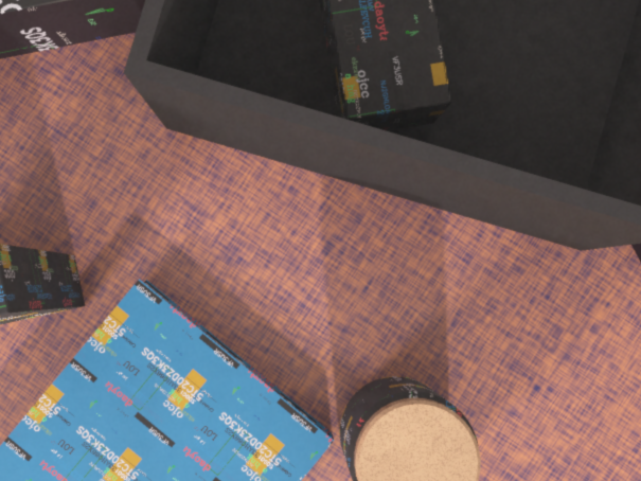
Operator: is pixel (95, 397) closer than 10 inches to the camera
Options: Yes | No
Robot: No
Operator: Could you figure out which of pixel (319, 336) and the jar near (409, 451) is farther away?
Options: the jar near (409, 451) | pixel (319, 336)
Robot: pixel (319, 336)
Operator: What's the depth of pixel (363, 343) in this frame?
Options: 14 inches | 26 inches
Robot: 26 inches
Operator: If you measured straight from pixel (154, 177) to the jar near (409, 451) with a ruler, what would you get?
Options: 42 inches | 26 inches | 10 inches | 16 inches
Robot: 10 inches
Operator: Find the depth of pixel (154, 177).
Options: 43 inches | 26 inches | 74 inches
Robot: 26 inches
